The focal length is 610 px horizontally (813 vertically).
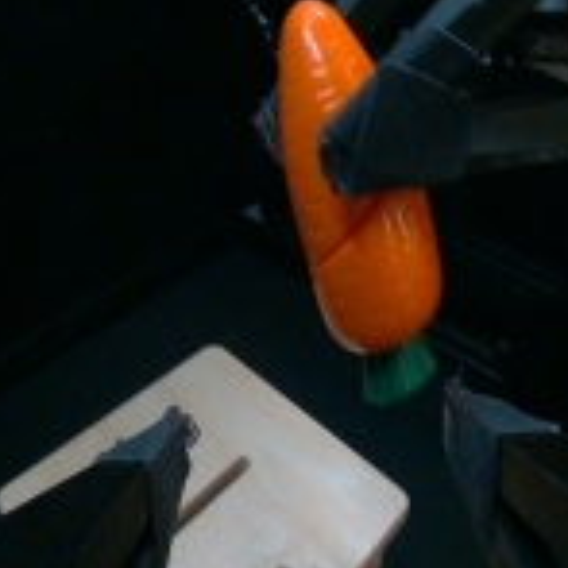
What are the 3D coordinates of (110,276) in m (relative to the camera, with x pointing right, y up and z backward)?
(-0.180, 0.005, -0.629)

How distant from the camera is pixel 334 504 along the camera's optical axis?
1.017ft

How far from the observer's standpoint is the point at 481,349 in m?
0.637

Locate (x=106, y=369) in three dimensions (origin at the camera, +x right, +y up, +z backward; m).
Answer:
(-0.168, -0.061, -0.572)

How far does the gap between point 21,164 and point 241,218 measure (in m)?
0.290

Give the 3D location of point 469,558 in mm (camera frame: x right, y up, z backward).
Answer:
(140, -156, -447)

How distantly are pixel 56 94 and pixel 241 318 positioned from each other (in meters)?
0.243

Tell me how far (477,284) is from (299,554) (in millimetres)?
513

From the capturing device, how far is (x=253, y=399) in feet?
1.187

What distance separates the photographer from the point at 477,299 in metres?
0.708

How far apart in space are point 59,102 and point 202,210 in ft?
0.672

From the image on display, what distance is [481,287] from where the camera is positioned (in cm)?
73.0

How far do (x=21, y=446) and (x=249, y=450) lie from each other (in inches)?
10.16

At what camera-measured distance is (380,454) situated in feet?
1.707

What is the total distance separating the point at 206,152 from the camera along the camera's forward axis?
693 millimetres

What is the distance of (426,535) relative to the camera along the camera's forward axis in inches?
18.12

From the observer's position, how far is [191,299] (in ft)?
2.182
